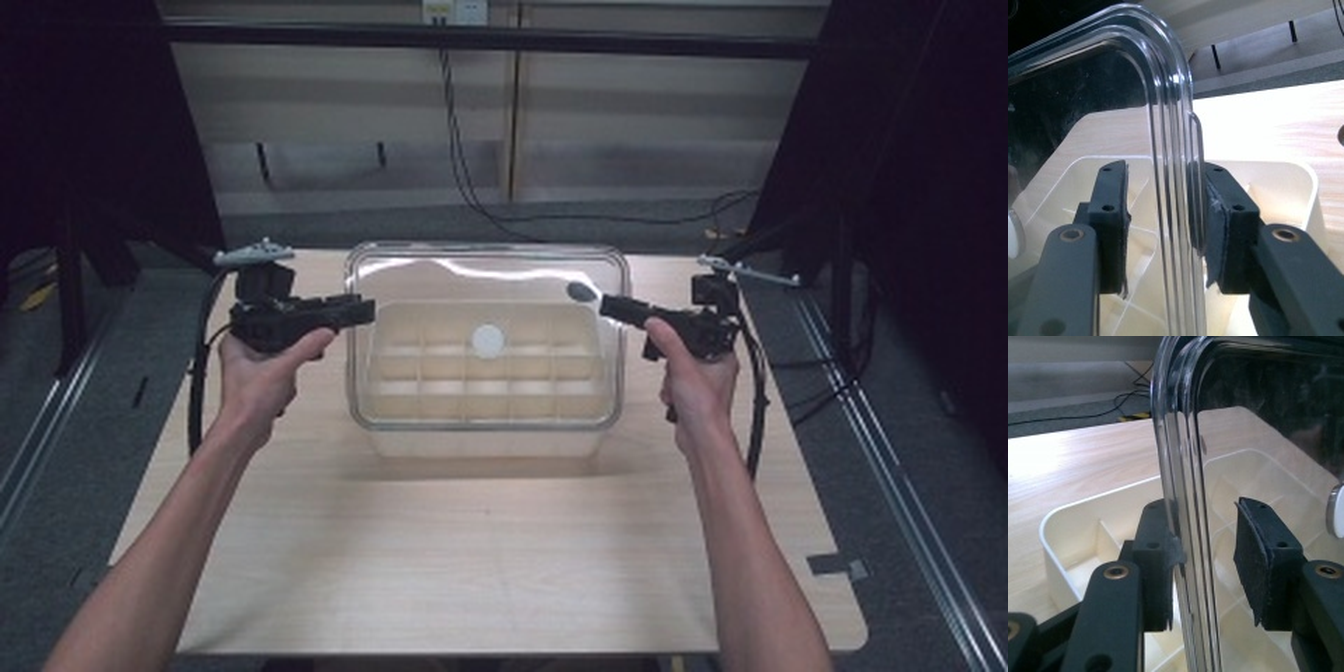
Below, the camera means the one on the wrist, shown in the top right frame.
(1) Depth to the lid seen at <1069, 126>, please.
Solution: Its depth is about 17.2 centimetres.
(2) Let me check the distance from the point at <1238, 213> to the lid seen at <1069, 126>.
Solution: About 12.9 centimetres, straight-line.
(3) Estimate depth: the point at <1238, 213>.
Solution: I'd say 7.6 centimetres.
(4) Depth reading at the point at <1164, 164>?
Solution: It's roughly 9.2 centimetres from the lens.
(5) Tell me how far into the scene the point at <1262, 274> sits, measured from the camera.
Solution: About 7.1 centimetres.
